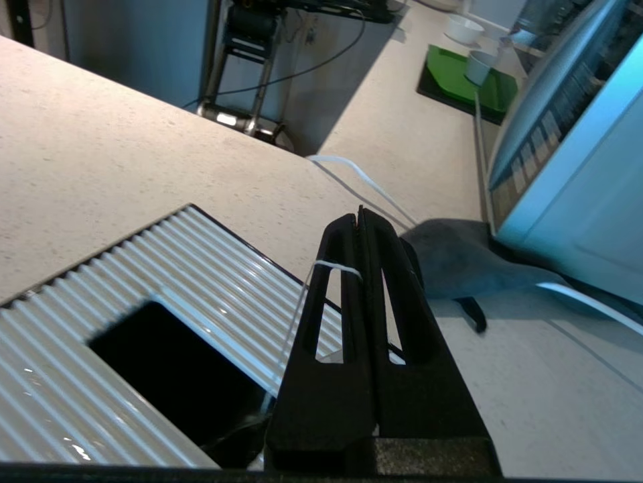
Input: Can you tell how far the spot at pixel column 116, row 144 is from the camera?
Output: Approximately 18.4 in.
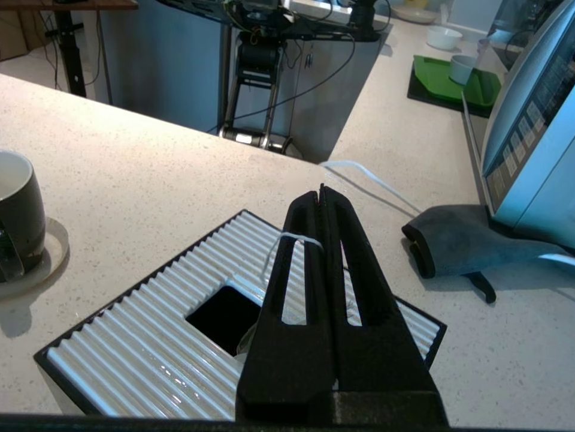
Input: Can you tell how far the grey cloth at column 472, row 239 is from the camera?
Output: Approximately 17.1 in.
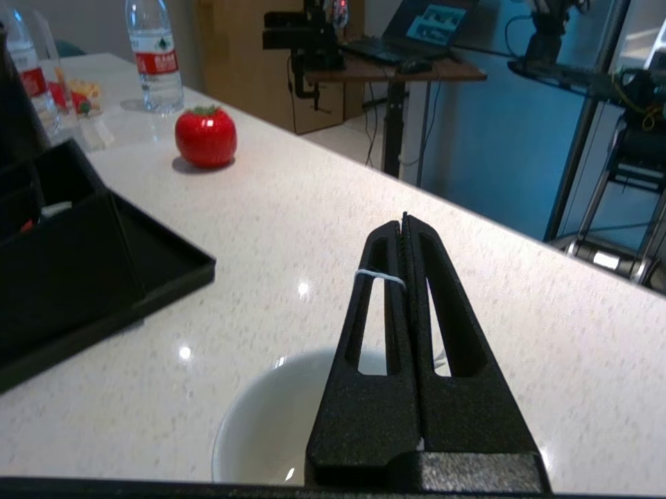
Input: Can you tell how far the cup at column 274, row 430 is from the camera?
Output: Approximately 7.1 in.
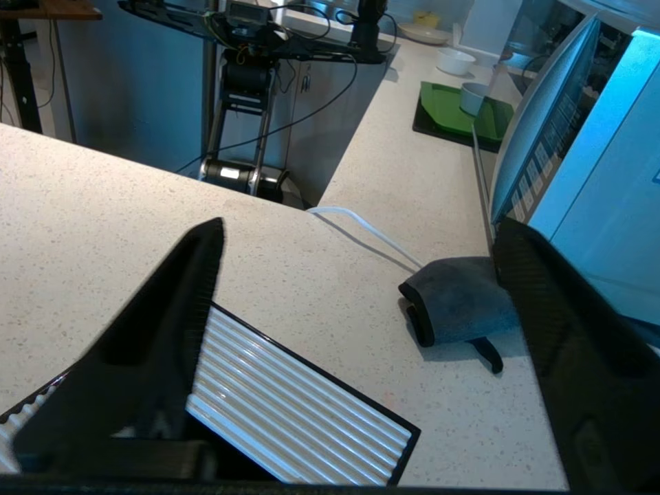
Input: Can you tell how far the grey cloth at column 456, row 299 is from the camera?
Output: Approximately 17.1 in.
